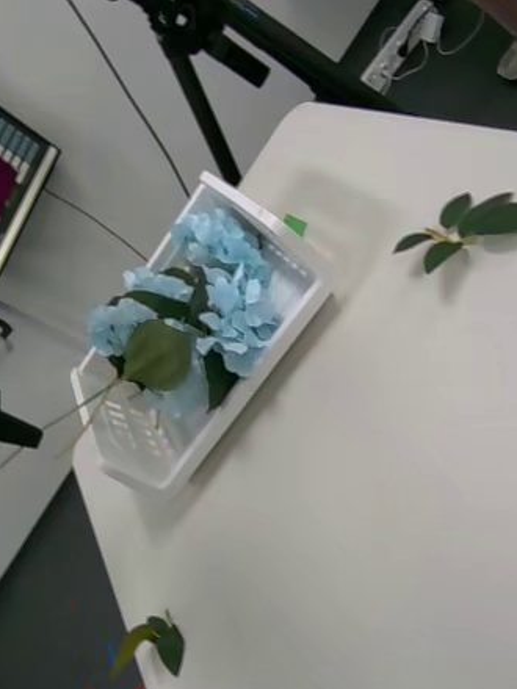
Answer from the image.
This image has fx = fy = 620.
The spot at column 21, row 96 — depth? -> 215 cm
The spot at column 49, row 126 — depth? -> 222 cm
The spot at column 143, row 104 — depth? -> 233 cm
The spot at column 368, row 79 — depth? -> 234 cm
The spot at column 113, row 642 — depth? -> 202 cm
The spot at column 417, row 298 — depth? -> 64 cm
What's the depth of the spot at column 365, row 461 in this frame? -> 59 cm
